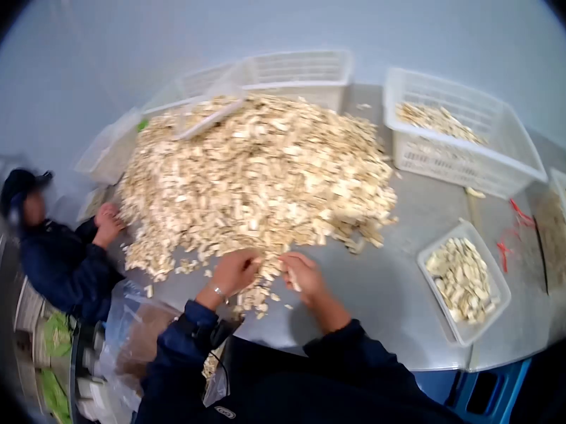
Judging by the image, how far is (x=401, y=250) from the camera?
0.45m

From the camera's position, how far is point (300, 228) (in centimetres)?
52.9

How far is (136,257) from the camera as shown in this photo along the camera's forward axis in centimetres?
61.5

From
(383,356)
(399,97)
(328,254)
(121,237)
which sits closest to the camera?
(383,356)

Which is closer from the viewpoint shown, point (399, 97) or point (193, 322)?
point (193, 322)

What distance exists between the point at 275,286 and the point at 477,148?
734mm

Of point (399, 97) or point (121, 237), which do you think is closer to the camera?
point (399, 97)

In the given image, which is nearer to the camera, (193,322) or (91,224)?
(193,322)

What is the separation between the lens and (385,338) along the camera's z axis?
0.37 m

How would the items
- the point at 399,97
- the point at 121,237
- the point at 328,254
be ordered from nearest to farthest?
the point at 328,254 → the point at 399,97 → the point at 121,237

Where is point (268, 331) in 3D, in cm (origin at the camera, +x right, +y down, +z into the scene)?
(-3.4, 26.2, 42.2)

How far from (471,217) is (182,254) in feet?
2.88

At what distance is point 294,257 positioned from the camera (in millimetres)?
441

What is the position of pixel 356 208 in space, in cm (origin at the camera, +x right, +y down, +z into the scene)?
(17.7, -0.9, 49.9)

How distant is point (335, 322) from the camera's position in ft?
1.14

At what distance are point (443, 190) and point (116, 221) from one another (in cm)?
118.7

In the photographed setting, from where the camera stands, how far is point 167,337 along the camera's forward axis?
1.056ft

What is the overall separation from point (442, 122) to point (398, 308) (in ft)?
1.94

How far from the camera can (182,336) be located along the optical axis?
12.55 inches

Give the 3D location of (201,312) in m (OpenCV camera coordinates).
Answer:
(-0.147, 0.180, 0.339)

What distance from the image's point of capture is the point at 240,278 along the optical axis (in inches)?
16.15

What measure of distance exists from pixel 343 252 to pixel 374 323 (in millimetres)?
181

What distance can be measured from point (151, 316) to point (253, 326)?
0.52 meters
